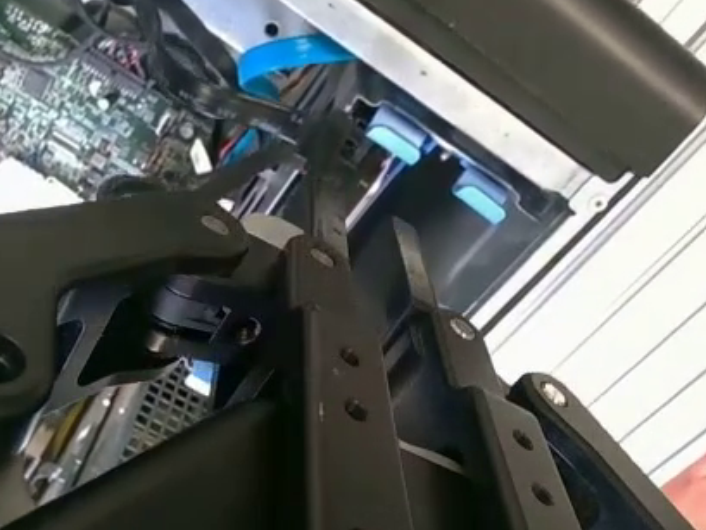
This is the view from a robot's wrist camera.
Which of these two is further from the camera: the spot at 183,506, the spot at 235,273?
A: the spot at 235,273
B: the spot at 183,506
A
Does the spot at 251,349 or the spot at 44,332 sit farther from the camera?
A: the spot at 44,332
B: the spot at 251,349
B
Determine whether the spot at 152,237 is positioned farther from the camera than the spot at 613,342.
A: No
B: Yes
A
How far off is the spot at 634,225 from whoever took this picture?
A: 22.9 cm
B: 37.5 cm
B
